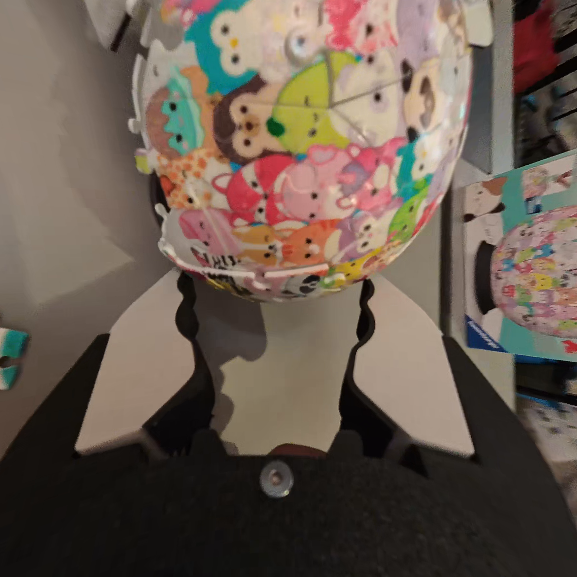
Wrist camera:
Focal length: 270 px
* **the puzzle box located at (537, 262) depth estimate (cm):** 27.3
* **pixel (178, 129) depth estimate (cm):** 6.1
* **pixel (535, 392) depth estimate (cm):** 142.2
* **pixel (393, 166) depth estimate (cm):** 6.3
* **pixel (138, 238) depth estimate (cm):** 14.6
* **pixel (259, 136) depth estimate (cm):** 5.6
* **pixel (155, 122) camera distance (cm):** 6.4
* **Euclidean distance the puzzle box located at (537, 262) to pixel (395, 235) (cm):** 28.6
